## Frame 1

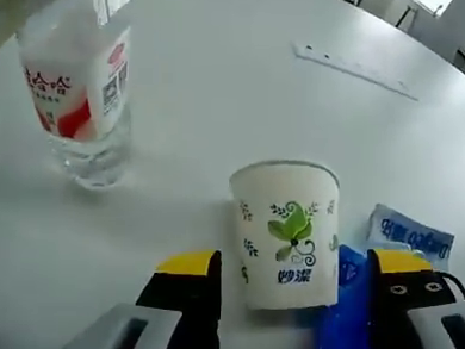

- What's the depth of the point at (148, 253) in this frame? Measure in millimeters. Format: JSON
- {"result_mm": 154}
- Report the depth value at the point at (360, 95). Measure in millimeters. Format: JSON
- {"result_mm": 325}
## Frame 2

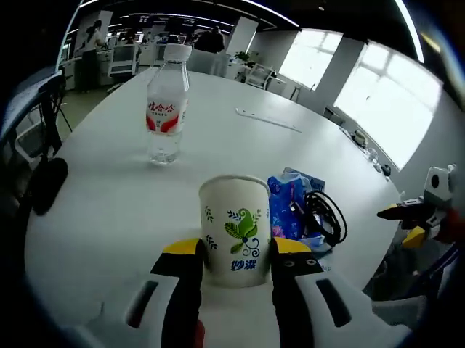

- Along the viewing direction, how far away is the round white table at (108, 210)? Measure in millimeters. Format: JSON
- {"result_mm": 138}
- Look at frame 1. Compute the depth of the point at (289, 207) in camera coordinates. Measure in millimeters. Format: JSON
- {"result_mm": 128}
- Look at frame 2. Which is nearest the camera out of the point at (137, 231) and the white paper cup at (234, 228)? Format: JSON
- {"result": "white paper cup at (234, 228)"}
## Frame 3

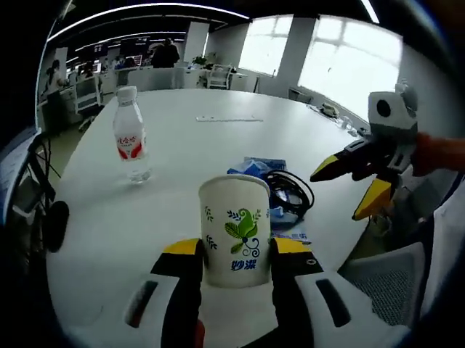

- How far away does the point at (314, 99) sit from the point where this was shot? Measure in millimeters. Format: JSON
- {"result_mm": 2252}
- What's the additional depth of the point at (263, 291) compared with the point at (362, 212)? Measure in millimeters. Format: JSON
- {"result_mm": 62}
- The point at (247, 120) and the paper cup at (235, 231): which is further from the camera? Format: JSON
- {"result": "point at (247, 120)"}
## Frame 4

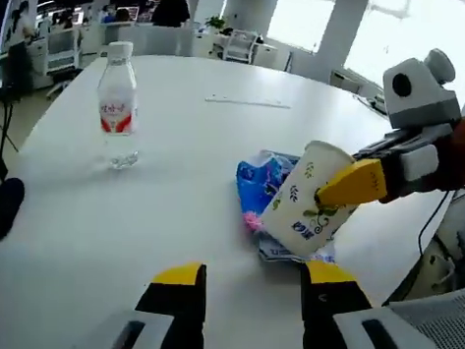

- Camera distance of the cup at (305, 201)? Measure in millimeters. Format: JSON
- {"result_mm": 133}
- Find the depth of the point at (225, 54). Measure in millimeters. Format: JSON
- {"result_mm": 2944}
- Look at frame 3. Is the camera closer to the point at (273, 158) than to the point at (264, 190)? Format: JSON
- {"result": false}
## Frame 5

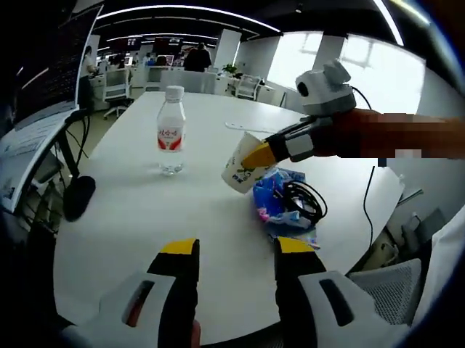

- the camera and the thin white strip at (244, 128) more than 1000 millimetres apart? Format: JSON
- {"result": false}
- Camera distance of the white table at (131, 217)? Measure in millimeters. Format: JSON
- {"result_mm": 199}
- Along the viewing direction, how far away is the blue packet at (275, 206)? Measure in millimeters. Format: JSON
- {"result_mm": 275}
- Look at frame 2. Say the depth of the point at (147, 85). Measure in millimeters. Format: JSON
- {"result_mm": 444}
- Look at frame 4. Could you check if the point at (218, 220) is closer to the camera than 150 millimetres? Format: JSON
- {"result": false}
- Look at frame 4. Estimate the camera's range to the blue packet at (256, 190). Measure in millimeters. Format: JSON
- {"result_mm": 276}
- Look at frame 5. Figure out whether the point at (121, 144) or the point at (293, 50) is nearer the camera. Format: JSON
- {"result": "point at (121, 144)"}
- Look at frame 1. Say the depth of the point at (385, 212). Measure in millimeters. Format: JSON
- {"result_mm": 187}
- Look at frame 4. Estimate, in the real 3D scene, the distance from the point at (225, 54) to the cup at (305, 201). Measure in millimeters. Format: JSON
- {"result_mm": 3419}
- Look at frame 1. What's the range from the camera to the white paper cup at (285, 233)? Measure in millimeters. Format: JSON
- {"result_mm": 123}
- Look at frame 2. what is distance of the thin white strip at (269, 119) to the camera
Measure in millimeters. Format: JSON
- {"result_mm": 534}
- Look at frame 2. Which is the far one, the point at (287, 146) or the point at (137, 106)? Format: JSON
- {"result": "point at (287, 146)"}
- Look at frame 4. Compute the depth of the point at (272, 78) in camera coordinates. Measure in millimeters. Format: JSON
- {"result_mm": 934}
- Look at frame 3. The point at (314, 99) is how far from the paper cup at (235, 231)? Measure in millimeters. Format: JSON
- {"result_mm": 2881}
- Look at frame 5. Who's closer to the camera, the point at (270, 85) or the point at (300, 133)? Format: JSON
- {"result": "point at (300, 133)"}
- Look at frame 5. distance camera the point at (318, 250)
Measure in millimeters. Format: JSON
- {"result_mm": 231}
